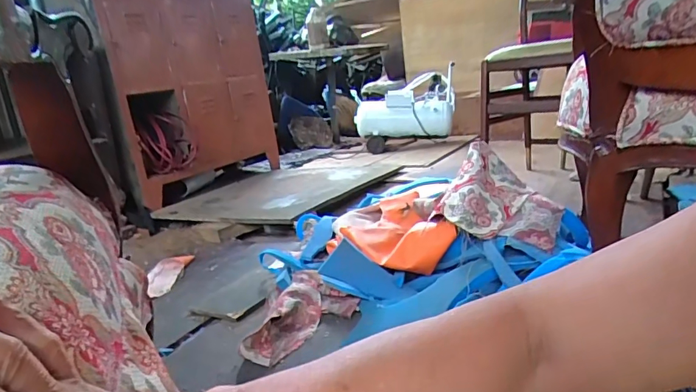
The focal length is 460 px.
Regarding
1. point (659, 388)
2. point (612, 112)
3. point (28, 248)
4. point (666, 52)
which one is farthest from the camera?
point (612, 112)

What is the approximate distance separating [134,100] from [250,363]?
1.683m

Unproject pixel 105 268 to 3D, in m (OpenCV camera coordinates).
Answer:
(-0.220, 0.066, 0.418)

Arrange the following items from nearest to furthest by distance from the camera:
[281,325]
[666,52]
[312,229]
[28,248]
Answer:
[28,248], [666,52], [281,325], [312,229]

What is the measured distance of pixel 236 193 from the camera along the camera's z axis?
234.9 centimetres

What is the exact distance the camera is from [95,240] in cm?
42.9

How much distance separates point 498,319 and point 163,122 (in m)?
2.325

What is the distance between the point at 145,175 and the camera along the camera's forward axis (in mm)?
2240

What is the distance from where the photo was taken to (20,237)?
0.321 m

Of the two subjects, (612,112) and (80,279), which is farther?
(612,112)

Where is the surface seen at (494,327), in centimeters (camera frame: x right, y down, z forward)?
(9.4, 8.4, 29.6)

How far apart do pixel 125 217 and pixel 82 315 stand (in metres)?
2.025

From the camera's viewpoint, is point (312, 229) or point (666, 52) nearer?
point (666, 52)

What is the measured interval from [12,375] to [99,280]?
176mm

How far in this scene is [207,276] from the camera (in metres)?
1.407

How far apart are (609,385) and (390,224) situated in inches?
36.61

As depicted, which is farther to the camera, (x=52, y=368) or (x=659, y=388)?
(x=659, y=388)

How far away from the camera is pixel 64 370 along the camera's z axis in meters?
0.249

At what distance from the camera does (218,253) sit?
1.600 meters

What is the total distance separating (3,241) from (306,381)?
218 millimetres

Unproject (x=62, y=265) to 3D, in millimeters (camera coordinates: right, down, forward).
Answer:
(-207, 50, 335)

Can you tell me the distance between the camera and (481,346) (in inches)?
11.46

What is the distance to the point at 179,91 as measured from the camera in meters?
2.327
